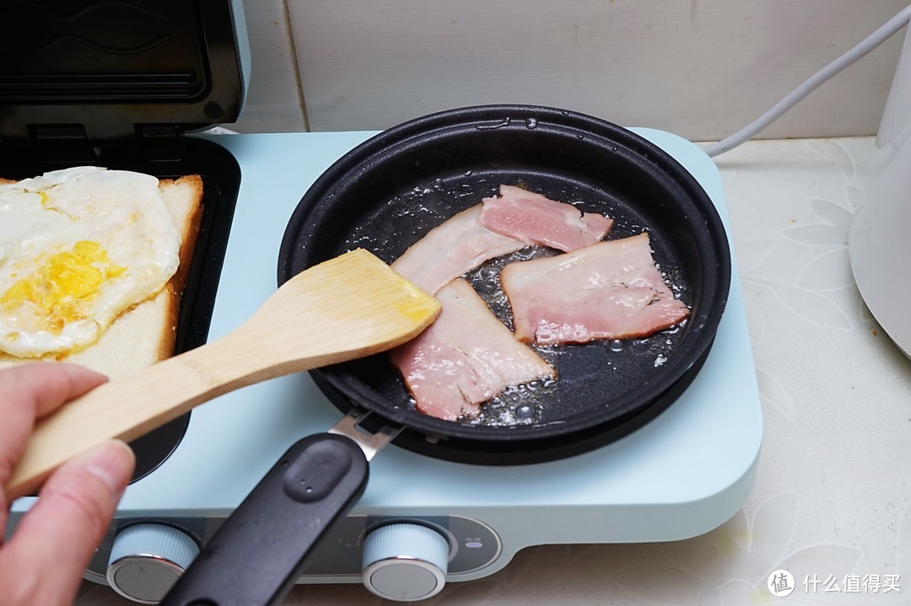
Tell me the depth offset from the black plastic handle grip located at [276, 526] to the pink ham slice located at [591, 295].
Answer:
121 mm.
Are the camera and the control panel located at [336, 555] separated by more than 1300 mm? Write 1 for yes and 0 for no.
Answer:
0
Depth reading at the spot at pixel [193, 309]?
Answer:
617 mm.
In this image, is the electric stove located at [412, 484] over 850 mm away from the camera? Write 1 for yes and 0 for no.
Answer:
0
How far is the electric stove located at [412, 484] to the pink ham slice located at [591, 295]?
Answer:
140 mm.
